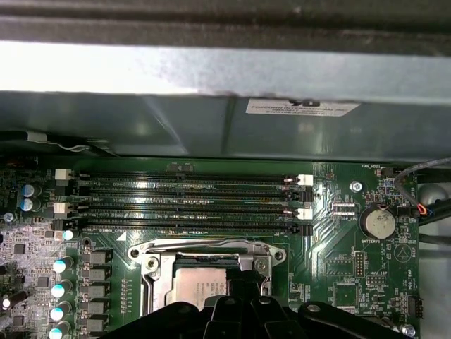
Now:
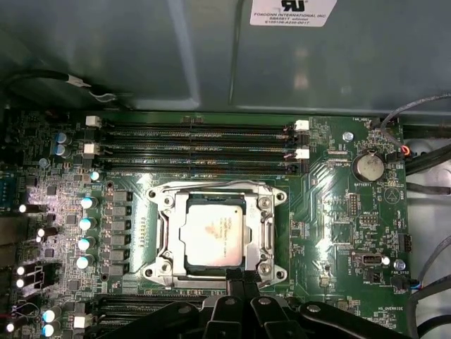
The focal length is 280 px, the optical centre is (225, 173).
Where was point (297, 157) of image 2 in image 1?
[298, 216]
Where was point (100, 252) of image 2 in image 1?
[76, 318]
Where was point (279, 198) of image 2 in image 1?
[277, 257]
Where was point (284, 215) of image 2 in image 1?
[282, 277]
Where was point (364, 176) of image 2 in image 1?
[373, 235]
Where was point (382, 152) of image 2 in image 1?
[393, 204]
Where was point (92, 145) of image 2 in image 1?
[63, 204]
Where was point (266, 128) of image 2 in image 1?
[263, 179]
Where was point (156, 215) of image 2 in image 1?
[139, 278]
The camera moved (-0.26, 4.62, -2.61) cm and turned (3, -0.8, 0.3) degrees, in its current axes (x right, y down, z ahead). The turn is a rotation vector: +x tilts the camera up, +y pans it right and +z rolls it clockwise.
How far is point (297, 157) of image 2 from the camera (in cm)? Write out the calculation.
Same point in image 1: (298, 216)
Lens distortion: small
Without the rotation = (298, 216) rotated by (-3, 0.8, -0.3) degrees = (303, 231)
Parallax in y = 231 - 157 = 74 px
Pixels from centre = 231 - 173 = 58 px
Depth = (focal length × move down - pixels from centre × move ahead) / parallax = (280 × 4.62 - 58 × (-2.61)) / 74 = (1293.6 - (-151.38)) / 74 = 1444.98 / 74 = 19.5 cm
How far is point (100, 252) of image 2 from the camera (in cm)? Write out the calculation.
Same point in image 1: (76, 318)
Lens distortion: small
Without the rotation = (76, 318) rotated by (-3, 0.8, -0.3) degrees = (78, 337)
Parallax in y = 337 - 252 = 85 px
Pixels from centre = 337 - 173 = 164 px
Depth = (focal length × move down - pixels from centre × move ahead) / parallax = (280 × 4.62 - 164 × (-2.61)) / 85 = (1293.6 - (-428.04)) / 85 = 1721.64 / 85 = 20.3 cm
